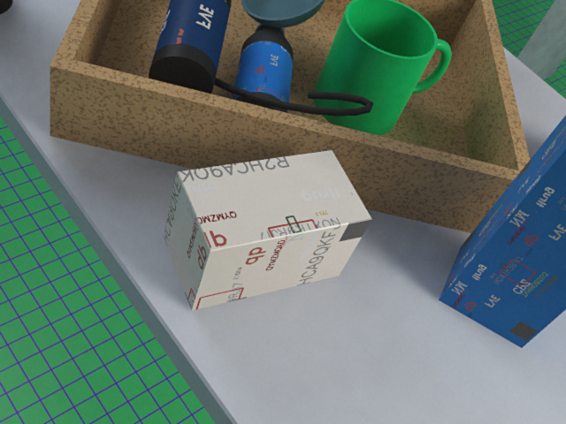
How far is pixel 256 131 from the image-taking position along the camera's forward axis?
0.535 metres

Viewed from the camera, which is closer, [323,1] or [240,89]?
[240,89]

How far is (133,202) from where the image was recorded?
536mm

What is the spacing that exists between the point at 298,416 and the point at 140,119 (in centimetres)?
25.8

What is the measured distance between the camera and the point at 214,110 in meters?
0.522

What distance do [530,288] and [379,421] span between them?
150 mm

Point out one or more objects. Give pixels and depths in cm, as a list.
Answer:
- box (262, 226): 45.4 cm

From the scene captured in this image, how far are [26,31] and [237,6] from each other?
0.736 feet

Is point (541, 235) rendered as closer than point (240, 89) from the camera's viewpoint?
Yes

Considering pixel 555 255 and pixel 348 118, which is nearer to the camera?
pixel 555 255

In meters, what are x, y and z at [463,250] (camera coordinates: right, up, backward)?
(0.154, -0.033, -0.571)

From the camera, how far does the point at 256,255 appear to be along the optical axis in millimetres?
460

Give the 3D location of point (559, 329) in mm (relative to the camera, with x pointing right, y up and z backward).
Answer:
(235, -100, -570)

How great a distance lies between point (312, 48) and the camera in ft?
2.369

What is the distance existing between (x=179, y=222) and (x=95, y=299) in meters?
0.759

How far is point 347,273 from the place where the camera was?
1.797 feet

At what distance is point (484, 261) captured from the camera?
1.657ft

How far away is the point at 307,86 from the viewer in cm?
67.9
